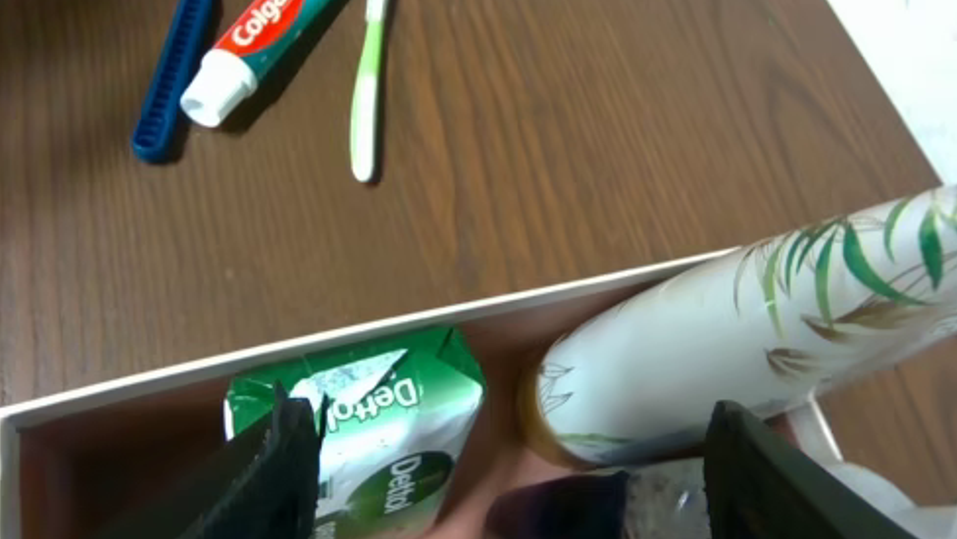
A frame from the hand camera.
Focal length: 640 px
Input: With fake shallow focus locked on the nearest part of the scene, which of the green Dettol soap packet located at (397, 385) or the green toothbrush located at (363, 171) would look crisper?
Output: the green Dettol soap packet
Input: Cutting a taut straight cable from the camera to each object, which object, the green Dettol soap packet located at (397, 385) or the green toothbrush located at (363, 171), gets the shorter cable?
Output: the green Dettol soap packet
